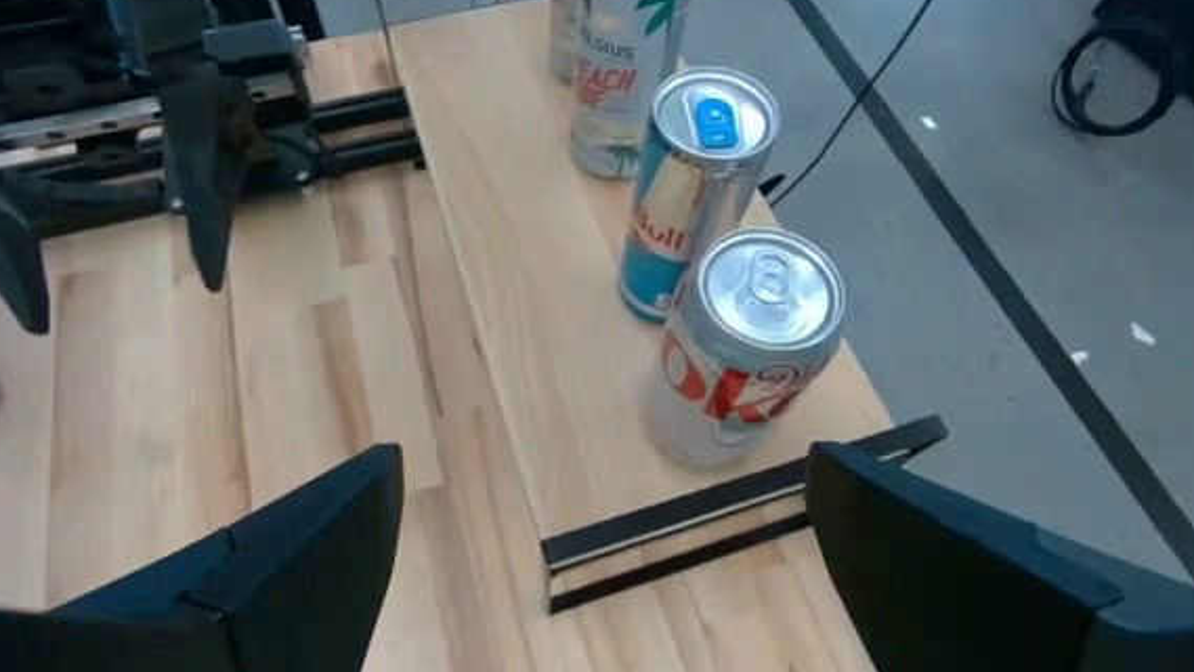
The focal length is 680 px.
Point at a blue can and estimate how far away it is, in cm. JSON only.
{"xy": [695, 187], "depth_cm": 28.3}
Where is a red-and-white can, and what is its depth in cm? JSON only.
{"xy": [748, 347], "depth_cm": 24.4}
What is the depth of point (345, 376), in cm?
52.9
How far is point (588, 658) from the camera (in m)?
0.439
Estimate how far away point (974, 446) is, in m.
1.359
